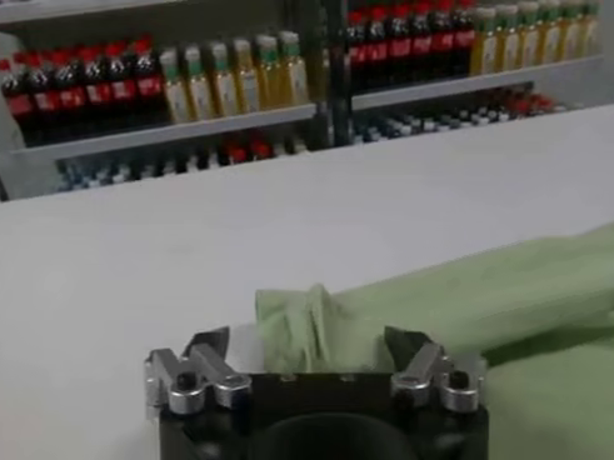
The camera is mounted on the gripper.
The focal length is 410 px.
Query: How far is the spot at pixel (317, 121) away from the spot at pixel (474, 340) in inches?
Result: 43.9 inches
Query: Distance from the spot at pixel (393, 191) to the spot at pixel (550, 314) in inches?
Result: 9.3 inches
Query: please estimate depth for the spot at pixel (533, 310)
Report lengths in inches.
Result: 9.7 inches
